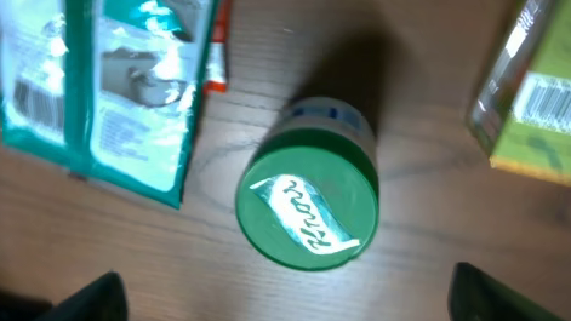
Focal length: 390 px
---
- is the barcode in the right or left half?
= right
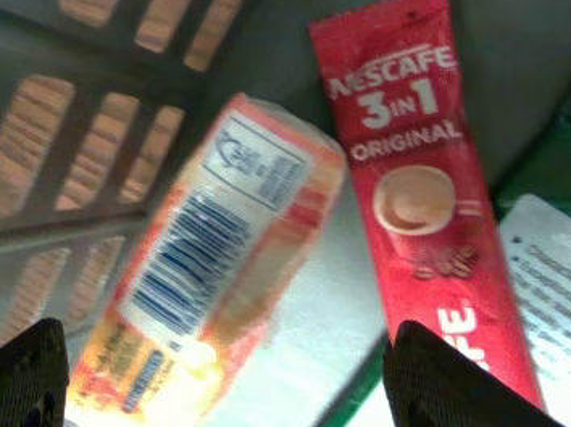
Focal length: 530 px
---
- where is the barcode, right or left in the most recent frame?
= left
